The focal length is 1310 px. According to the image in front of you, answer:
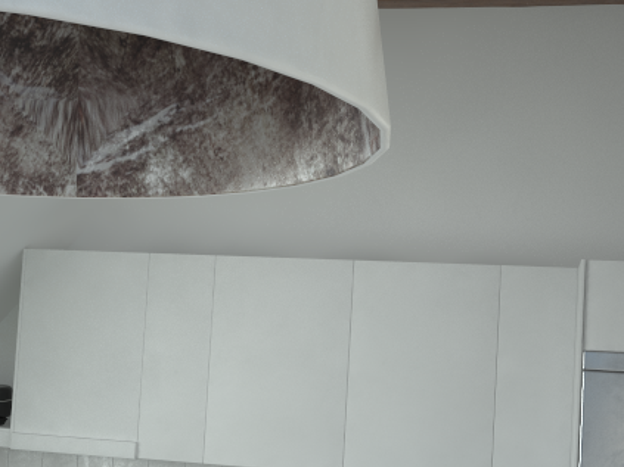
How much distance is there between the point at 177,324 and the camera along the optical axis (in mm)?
5679

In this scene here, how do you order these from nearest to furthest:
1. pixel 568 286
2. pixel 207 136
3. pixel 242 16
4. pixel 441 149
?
pixel 242 16 → pixel 207 136 → pixel 568 286 → pixel 441 149

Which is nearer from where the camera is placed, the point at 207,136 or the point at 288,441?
the point at 207,136

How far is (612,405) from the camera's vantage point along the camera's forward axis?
5.05 meters

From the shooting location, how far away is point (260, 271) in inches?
223

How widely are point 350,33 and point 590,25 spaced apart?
539 centimetres

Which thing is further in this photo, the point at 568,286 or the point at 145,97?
the point at 568,286

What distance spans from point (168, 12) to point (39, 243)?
537cm

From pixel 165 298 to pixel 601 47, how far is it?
222 cm

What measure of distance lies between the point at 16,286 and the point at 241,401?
4.28 feet

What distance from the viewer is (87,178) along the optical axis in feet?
4.30

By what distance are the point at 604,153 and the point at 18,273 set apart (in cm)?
269

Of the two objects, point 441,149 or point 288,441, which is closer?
point 288,441

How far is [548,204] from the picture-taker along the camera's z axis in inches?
235

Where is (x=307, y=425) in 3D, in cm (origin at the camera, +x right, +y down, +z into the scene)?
(-2, 81, 553)

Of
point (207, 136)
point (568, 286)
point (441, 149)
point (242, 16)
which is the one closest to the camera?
point (242, 16)

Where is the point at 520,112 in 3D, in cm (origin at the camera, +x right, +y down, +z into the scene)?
(92, -54, 604)

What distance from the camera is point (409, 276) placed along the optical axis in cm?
555

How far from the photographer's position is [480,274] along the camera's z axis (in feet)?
18.1

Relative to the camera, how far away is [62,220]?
5.97 metres

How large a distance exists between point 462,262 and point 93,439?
1825 millimetres

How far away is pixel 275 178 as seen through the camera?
1.20 meters

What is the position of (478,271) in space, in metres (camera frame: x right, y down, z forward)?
(0.68, 0.16, 5.51)
